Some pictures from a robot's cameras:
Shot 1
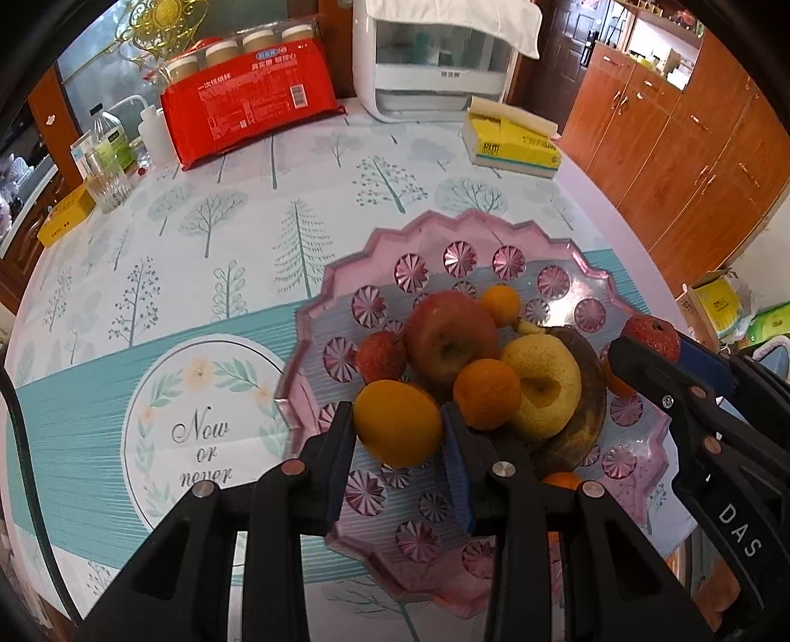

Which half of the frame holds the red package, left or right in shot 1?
left

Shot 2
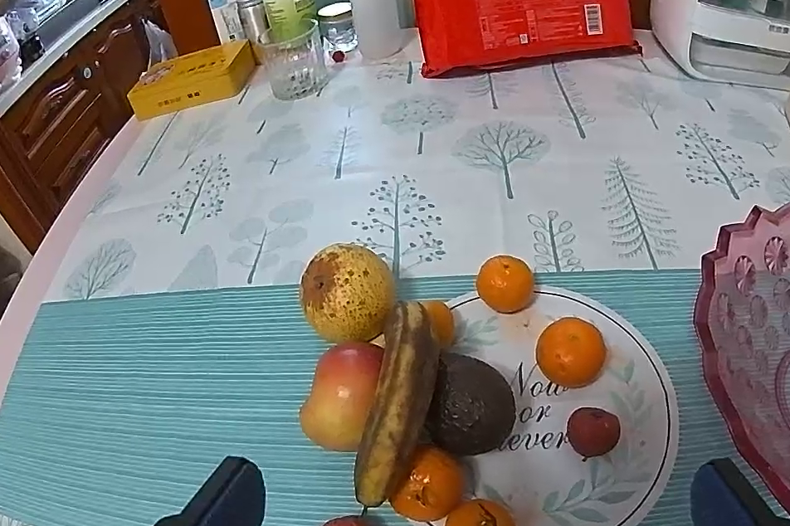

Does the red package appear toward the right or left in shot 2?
right

